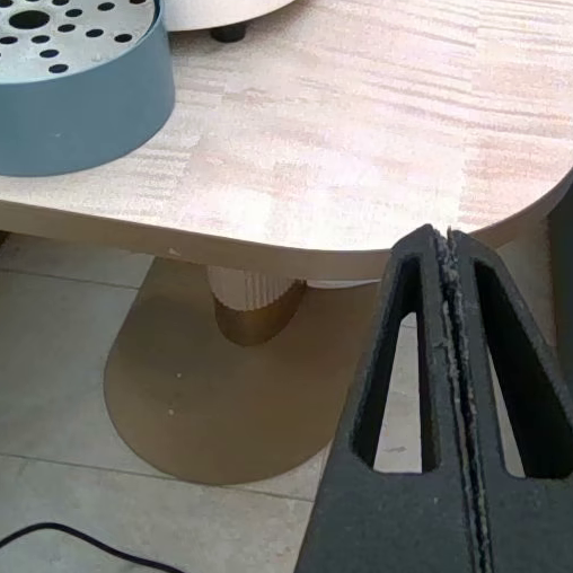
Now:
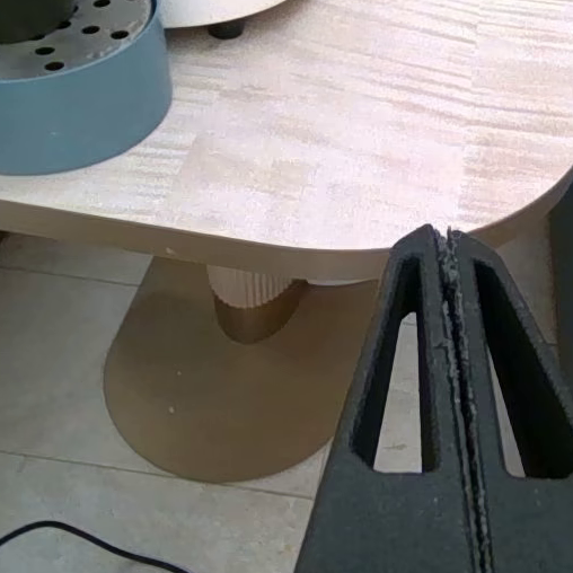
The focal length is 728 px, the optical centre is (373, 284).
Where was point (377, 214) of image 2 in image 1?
[378, 216]
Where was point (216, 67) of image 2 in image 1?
[218, 69]
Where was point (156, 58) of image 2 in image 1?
[159, 61]
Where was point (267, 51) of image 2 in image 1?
[269, 54]
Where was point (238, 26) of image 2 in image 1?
[241, 29]
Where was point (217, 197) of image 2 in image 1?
[219, 199]
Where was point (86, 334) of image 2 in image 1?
[86, 336]
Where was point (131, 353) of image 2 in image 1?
[131, 356]
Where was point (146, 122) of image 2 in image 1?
[149, 124]
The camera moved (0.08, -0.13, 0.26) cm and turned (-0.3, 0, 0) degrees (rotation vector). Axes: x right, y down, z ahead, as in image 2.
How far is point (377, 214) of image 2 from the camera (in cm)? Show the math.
Match in image 1: (378, 216)
Lens distortion: small
Corrected for the turn = (378, 216) rotated by (0.3, 0, 0) degrees = (378, 212)
Shift in y = 212 - 214 = -2 px, too small to triangulate
Estimated depth ≈ 32.8 cm
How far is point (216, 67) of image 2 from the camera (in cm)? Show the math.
Match in image 1: (218, 69)
Lens distortion: small
Corrected for the turn = (218, 69) rotated by (0.3, 0, 0) degrees = (218, 65)
Shift in x = 218 - 216 = 2 px, too small to triangulate
Estimated depth ≈ 39.7 cm
